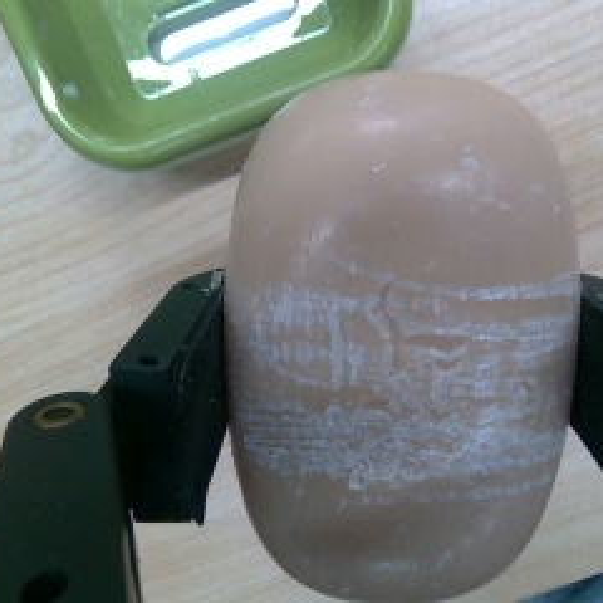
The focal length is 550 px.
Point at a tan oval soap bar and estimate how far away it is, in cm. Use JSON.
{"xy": [403, 285], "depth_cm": 6.8}
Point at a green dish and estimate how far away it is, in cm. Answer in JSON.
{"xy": [159, 76], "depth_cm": 15.4}
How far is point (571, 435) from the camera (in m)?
0.195
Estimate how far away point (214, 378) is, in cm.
7.9
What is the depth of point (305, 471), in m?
0.075
